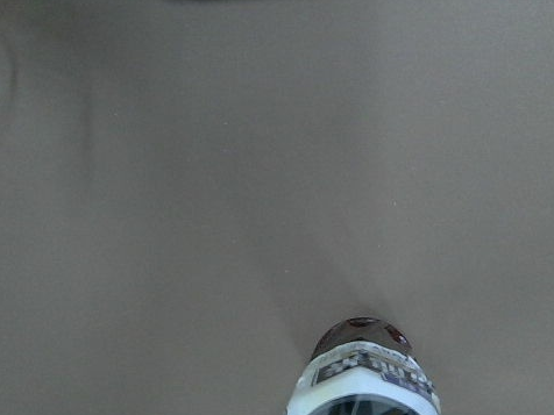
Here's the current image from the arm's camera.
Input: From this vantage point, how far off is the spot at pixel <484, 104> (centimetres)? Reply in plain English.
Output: It's about 33.6cm away.
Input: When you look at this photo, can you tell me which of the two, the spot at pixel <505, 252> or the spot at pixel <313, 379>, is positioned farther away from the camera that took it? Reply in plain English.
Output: The spot at pixel <505, 252> is further.
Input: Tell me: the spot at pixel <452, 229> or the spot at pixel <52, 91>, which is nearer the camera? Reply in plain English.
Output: The spot at pixel <452, 229>, it seems.
